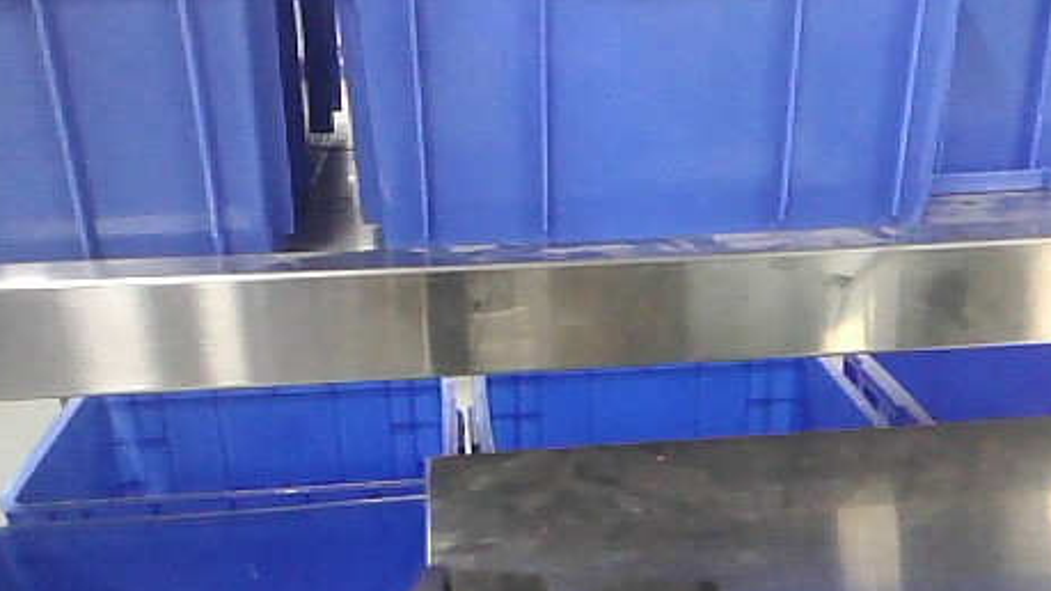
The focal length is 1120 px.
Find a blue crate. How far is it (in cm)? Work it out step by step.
Location: (569, 76)
Endpoints: (349, 79), (946, 79)
Span in pixels = 946 − 349 = 597 px
Actual span ≈ 32.9 cm
Depth = focal length × actual span / span in pixels = 1120 × 32.9 / 597 = 61.7 cm
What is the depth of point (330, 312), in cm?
55.7
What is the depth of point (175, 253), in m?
0.594
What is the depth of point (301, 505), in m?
1.108
